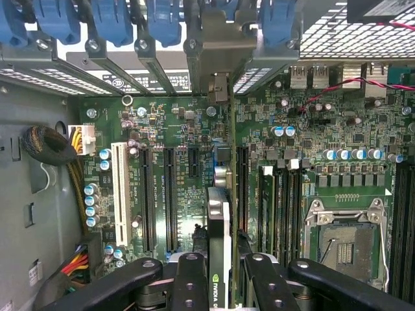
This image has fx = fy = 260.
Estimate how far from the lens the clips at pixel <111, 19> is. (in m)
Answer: 0.089 m
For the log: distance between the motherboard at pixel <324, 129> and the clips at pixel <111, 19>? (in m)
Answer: 0.190 m
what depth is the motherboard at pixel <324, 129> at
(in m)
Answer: 0.220 m
